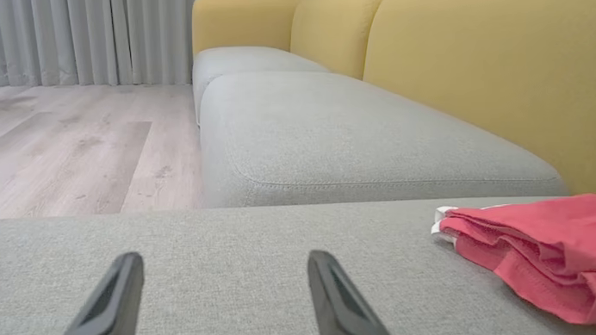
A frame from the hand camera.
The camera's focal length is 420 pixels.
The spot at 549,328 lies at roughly 27 cm from the camera.
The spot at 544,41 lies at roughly 90 cm from the camera.
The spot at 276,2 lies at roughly 281 cm from the camera.
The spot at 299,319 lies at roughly 25 cm from the camera.
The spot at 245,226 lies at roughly 38 cm from the camera.
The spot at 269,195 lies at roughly 62 cm from the camera.
